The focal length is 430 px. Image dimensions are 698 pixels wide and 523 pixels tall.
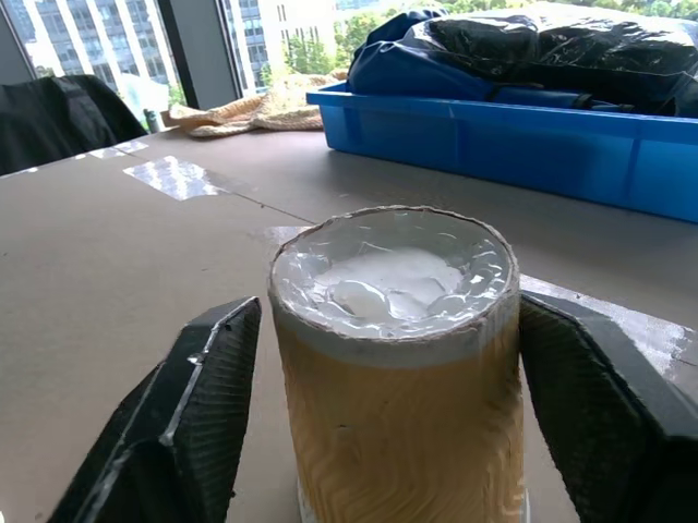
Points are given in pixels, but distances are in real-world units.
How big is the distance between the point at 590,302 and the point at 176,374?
6.68 inches

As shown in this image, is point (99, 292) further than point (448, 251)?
Yes

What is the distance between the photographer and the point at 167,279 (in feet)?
0.77

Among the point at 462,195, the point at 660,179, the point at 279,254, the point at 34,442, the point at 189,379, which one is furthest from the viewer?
the point at 462,195

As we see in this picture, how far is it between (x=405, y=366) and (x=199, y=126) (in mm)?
585

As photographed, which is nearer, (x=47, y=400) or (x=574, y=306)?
(x=574, y=306)

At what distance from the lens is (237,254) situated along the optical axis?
0.25 metres

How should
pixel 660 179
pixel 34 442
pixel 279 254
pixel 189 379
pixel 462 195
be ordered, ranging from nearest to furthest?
1. pixel 189 379
2. pixel 279 254
3. pixel 34 442
4. pixel 660 179
5. pixel 462 195

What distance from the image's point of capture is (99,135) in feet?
2.65

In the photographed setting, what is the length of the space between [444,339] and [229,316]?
43 mm

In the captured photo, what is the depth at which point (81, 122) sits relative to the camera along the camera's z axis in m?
0.79

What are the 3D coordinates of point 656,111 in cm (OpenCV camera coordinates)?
(18.7, -9.1, 25.5)

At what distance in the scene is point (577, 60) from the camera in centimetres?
27.3

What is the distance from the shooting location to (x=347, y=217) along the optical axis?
10.7cm

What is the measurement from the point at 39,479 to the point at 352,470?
11.1 centimetres

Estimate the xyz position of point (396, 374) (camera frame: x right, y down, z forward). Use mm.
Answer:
(9, 19, 72)

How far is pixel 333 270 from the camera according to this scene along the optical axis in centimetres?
9.1

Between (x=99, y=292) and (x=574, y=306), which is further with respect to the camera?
(x=99, y=292)

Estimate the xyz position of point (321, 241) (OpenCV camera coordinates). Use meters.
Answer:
(-0.005, -0.005, 0.099)

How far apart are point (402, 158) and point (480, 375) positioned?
0.32 m

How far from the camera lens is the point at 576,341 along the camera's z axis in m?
0.07

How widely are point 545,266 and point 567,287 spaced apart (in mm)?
19

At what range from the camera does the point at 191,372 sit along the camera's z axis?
68 millimetres
